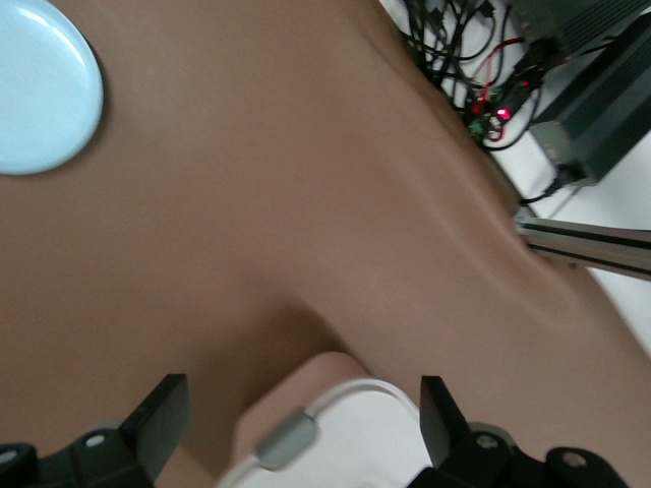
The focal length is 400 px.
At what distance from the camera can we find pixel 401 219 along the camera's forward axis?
54.7 centimetres

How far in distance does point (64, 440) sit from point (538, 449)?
28.71 inches

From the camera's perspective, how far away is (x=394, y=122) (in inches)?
20.54

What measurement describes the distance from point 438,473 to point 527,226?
57.5cm

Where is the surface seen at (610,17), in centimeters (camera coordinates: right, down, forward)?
(35.5, -29.0, 49.4)

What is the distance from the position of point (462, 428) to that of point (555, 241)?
1.612 ft

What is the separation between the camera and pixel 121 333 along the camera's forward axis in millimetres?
483

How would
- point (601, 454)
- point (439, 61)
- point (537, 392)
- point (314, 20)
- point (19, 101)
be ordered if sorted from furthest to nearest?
point (601, 454) > point (537, 392) > point (439, 61) > point (314, 20) > point (19, 101)

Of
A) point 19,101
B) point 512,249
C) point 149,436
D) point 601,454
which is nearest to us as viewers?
point 149,436

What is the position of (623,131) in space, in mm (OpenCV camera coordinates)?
(403, -160, 534)

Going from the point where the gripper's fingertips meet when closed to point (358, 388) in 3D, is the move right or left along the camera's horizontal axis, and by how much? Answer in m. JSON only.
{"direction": "right", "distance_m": 0.041}

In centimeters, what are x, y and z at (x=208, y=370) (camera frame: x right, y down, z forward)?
(-15.9, 16.1, 51.6)

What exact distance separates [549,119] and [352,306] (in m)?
0.37

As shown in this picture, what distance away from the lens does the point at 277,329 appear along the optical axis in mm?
530

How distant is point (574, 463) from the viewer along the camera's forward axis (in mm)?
94

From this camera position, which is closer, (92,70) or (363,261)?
(92,70)

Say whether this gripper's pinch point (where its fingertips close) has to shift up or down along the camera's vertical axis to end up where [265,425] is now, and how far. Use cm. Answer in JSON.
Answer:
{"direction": "down", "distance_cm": 14.2}

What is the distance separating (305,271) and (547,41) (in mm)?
432

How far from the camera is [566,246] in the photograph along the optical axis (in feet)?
1.65

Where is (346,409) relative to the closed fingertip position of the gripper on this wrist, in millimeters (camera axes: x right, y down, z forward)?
(28, 101, 235)

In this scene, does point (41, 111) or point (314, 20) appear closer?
point (41, 111)

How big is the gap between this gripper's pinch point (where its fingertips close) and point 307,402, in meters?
0.27

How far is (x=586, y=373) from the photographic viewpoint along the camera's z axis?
67.7cm

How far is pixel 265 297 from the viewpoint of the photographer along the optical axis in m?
0.52

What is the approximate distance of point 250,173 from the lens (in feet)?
1.60

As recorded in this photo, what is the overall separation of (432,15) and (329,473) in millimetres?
560

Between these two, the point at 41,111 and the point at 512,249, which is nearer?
the point at 41,111
